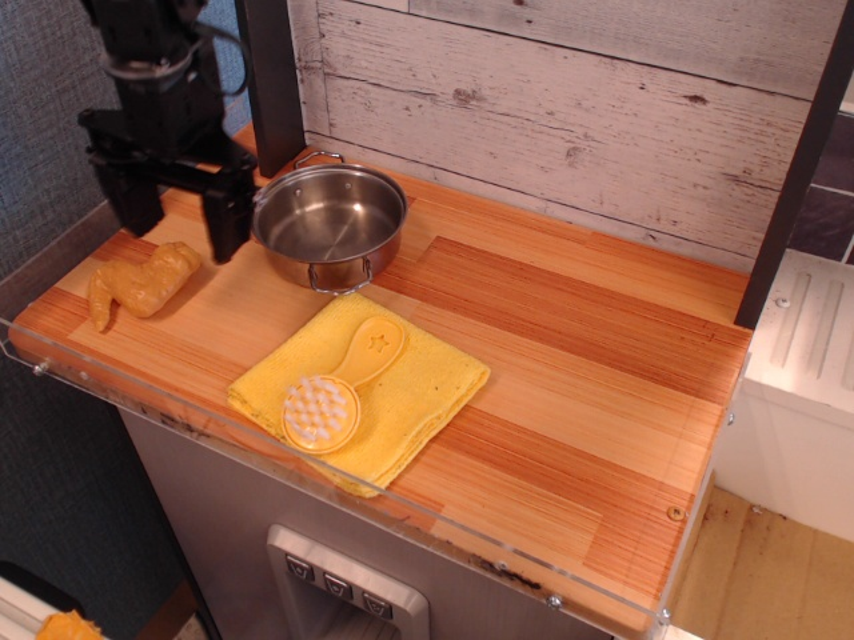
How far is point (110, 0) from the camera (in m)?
0.344
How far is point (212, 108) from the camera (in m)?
0.411
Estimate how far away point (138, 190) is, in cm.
44.0
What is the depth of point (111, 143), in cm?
41.8
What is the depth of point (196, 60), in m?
0.387
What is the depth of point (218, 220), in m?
0.410
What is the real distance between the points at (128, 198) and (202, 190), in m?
0.050
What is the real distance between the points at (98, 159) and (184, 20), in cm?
9.8
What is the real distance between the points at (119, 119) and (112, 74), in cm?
5.5
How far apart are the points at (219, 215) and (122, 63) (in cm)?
8.3
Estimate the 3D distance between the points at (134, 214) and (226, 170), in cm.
7.3
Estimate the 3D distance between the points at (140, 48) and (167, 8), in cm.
2.1
